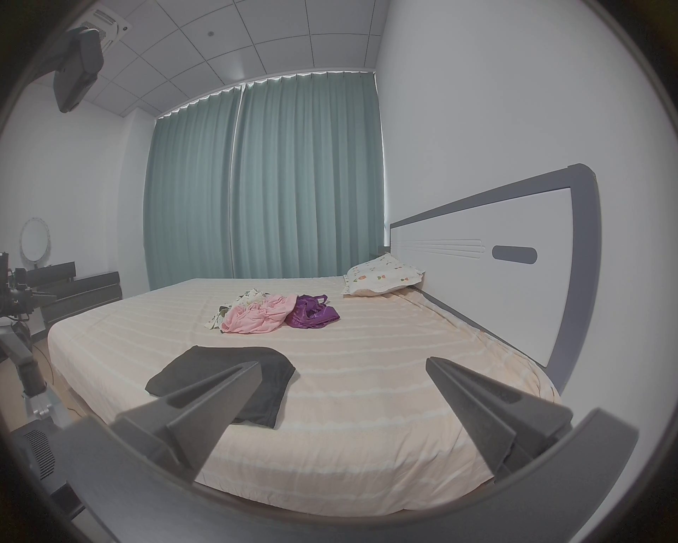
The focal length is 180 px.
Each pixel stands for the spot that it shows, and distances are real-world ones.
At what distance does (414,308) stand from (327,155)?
5.787 feet

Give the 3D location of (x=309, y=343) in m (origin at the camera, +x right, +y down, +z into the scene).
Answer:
(-0.088, 0.215, 0.529)

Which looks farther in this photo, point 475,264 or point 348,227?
point 348,227

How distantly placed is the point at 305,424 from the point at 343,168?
6.717ft

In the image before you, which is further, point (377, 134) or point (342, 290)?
point (377, 134)

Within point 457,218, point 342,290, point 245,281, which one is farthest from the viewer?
point 245,281

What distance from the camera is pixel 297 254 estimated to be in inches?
75.51

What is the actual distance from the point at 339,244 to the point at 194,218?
1800 millimetres

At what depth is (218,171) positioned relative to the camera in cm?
174.9

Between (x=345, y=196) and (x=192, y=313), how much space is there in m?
1.679

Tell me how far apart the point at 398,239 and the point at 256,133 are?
1974 millimetres

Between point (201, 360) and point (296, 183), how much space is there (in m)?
1.844

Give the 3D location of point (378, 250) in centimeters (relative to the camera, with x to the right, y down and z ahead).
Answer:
(42.3, -22.6, 189.6)

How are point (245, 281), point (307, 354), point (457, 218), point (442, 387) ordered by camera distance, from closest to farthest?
1. point (442, 387)
2. point (307, 354)
3. point (457, 218)
4. point (245, 281)

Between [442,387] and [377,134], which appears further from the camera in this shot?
[377,134]

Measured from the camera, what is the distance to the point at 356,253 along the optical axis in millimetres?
1965

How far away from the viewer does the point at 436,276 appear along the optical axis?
0.797 metres

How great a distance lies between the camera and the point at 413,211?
3.612ft

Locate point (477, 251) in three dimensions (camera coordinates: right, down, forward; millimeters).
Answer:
(456, -67, 510)

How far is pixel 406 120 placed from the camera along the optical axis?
1013 millimetres

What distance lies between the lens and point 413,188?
1.067 meters

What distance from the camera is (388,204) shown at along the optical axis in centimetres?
167.4

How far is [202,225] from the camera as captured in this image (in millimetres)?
1847
